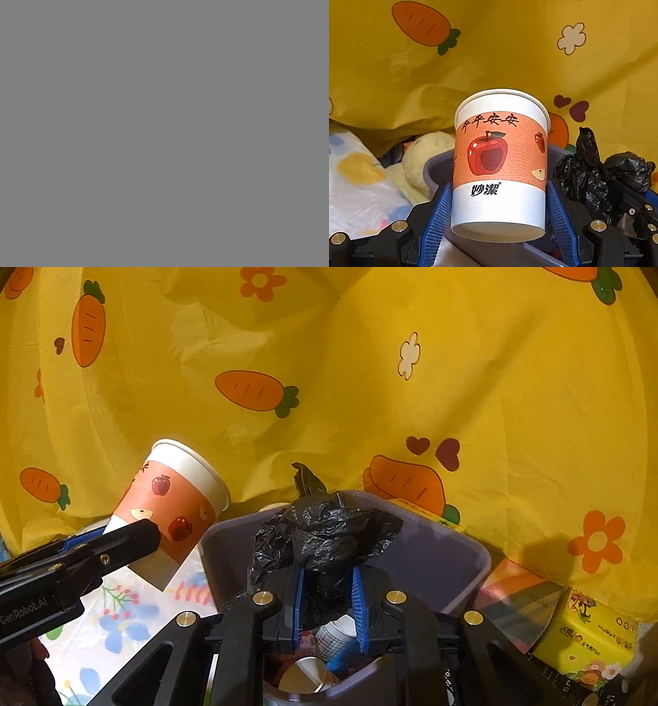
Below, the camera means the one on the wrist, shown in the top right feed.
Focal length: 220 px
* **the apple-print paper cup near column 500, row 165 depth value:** 10.4 centimetres
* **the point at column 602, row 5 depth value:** 32.7 centimetres
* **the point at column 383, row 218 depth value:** 23.3 centimetres
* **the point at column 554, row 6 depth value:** 38.6 centimetres
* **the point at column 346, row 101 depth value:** 31.2 centimetres
